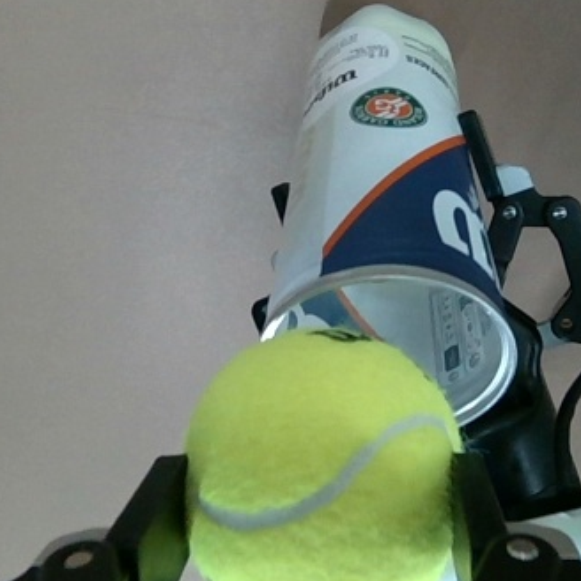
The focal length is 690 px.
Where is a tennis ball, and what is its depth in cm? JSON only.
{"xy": [321, 438], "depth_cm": 14.0}
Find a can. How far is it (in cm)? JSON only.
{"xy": [385, 257], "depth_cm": 19.3}
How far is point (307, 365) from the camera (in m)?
0.152
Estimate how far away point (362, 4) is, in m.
0.346
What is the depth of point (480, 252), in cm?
21.3
